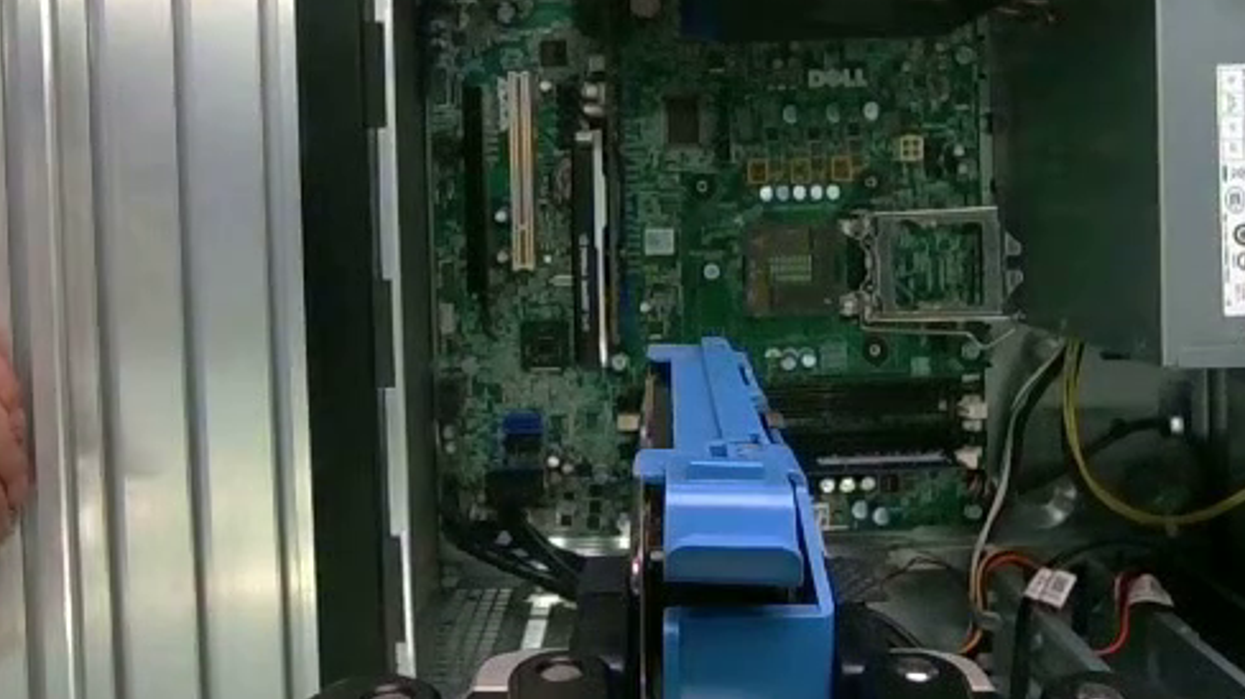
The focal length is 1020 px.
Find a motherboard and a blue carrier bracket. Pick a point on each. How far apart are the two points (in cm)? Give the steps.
Motherboard: pixel (651, 179), depth ≈ 44.9 cm
Blue carrier bracket: pixel (748, 623), depth ≈ 12.8 cm
Offset in the image plane ≈ 6.9 cm
Depth offset = 44.9 − 12.8 = 32.1 cm
Total distance = √(offset in the image plane² + depth offset²) = √(6.9² + 32.1²) = 32.8 cm
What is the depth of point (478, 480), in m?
0.447
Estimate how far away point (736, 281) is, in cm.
45.0
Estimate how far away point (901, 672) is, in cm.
11.5
